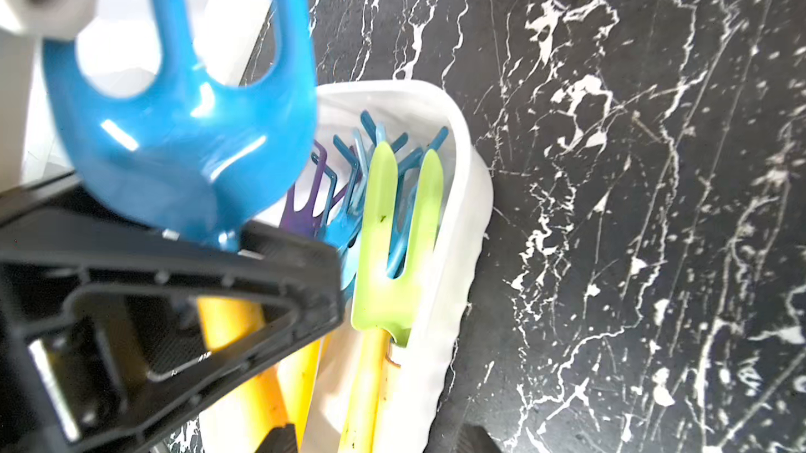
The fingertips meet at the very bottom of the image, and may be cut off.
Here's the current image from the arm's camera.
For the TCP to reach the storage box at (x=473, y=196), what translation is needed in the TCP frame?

Right: 47 mm / up: 19 mm / forward: 115 mm.

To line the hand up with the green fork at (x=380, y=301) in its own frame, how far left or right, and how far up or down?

Right: 1 mm / down: 32 mm.

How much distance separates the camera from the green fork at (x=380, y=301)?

Roughly 199 mm.

